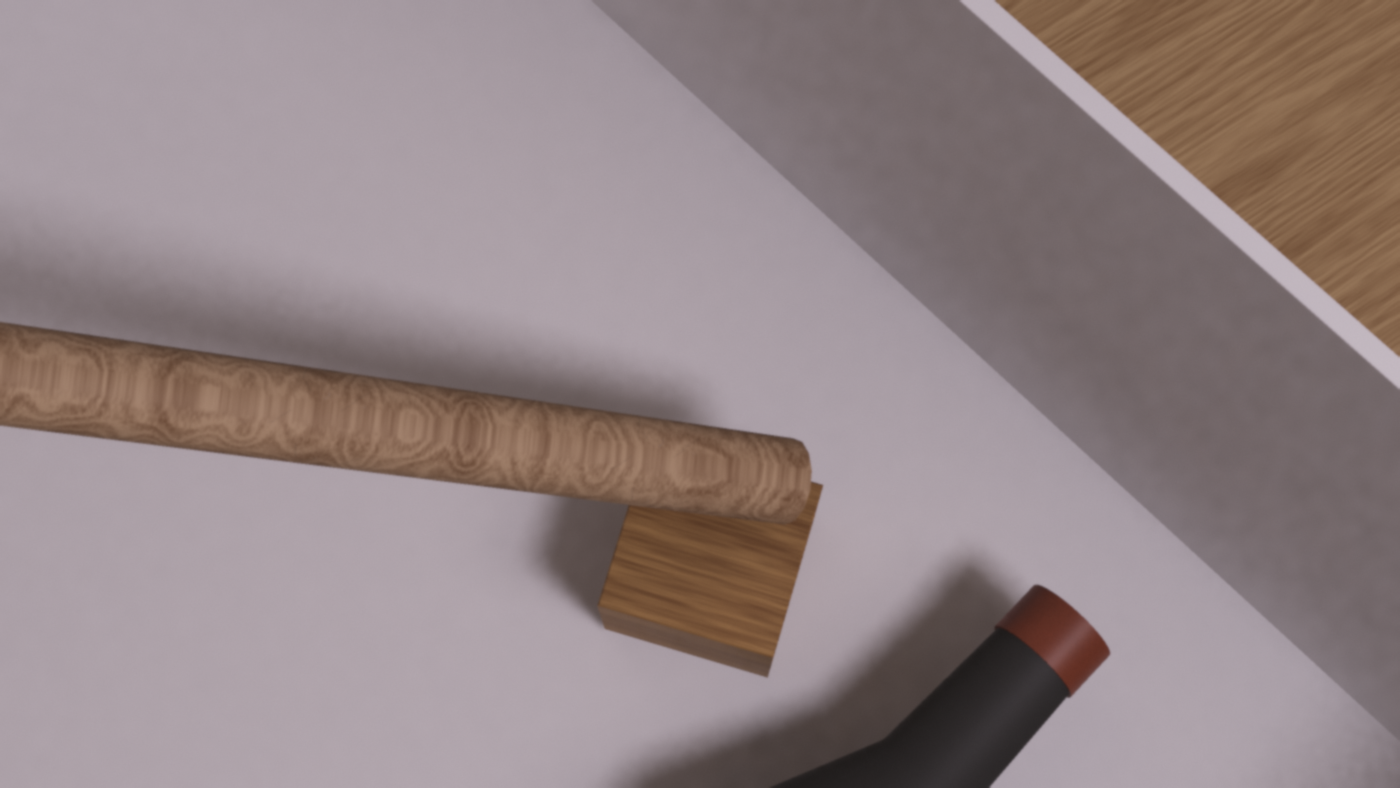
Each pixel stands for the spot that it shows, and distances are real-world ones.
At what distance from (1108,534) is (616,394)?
0.161 m

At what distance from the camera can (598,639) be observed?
70.5 cm

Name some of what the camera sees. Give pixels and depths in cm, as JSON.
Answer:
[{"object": "cube", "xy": [706, 582], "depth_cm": 65.6}]

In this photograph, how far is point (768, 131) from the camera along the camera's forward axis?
2.342ft

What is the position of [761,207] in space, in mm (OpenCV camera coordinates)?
(20, -61, 737)

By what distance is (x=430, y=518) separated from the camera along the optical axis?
28.09 inches

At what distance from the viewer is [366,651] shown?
0.704m

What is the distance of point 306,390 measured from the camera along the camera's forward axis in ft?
1.879

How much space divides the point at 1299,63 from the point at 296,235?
1.098 feet

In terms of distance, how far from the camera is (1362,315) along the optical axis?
73.2 centimetres

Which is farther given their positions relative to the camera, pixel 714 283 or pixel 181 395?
pixel 714 283

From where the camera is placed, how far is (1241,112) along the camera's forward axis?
748mm

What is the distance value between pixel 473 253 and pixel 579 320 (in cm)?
4.1

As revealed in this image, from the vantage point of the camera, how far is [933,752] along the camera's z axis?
644mm

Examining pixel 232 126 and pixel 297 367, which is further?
pixel 232 126

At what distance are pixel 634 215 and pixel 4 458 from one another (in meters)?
0.214

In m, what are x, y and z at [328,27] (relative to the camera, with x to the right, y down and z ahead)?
(-0.123, -0.121, 0.752)

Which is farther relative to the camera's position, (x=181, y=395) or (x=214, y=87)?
(x=214, y=87)
